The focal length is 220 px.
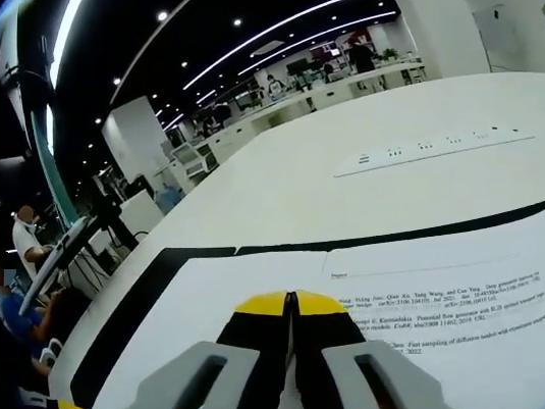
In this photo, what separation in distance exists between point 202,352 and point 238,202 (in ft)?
0.98

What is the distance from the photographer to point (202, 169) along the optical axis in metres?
2.96

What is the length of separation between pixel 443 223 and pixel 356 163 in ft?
0.54

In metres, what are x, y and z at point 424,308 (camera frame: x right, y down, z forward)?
(0.075, 0.053, 0.079)

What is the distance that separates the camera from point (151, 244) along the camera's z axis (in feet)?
1.29

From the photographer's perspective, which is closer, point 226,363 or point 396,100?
point 226,363

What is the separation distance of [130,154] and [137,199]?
276.6 cm

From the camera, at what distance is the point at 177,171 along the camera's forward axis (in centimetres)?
317.9

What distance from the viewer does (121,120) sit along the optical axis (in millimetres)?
3447

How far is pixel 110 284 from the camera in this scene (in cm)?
33.3

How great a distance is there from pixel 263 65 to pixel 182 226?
20.113ft

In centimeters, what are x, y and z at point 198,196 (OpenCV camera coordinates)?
(-18.6, -2.0, 51.6)

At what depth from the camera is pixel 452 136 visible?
201 millimetres

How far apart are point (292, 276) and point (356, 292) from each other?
5.0cm

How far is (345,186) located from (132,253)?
0.47 m

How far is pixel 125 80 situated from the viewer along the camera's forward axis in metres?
2.79

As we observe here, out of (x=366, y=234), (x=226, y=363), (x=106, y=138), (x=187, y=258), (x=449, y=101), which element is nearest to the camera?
(x=226, y=363)

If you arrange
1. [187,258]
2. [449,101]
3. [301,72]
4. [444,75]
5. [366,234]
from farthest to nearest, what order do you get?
1. [301,72]
2. [444,75]
3. [449,101]
4. [187,258]
5. [366,234]

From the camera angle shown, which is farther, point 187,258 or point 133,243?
point 133,243

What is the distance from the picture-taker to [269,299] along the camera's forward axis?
3.75 inches

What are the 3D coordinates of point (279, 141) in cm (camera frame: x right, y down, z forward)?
(1.9, -18.1, 60.0)

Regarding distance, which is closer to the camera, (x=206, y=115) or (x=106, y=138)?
(x=106, y=138)

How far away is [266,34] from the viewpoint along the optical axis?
13.133 ft
